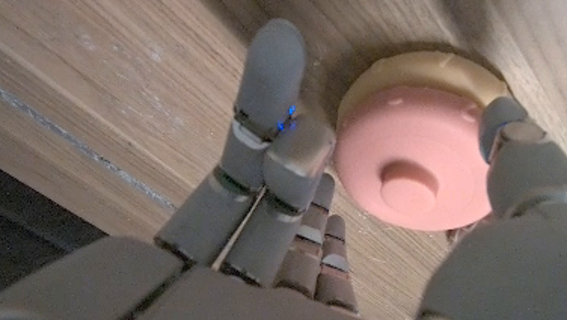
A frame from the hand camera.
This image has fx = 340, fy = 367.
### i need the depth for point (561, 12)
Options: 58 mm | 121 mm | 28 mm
121 mm

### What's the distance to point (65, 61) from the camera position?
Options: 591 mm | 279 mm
279 mm

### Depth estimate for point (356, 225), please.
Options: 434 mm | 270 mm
270 mm

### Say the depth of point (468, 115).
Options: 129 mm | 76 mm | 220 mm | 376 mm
129 mm

